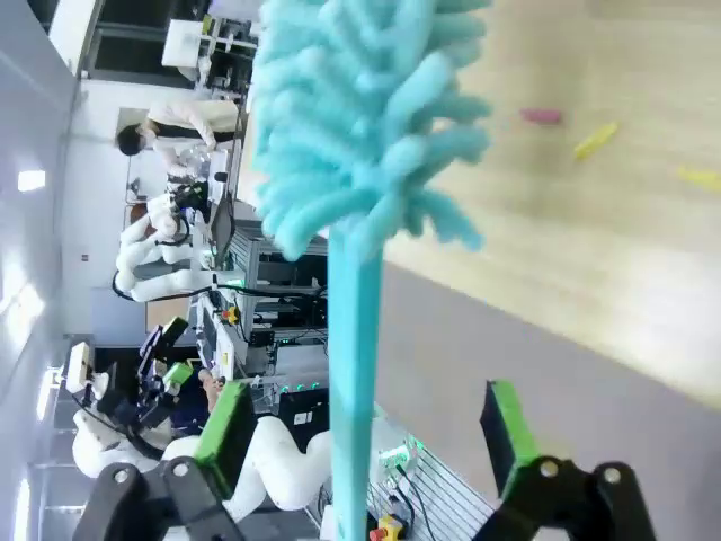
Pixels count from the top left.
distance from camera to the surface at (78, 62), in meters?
4.3 m
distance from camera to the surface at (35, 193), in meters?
3.5 m
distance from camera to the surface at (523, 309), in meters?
0.2 m
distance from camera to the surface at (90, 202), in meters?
4.9 m
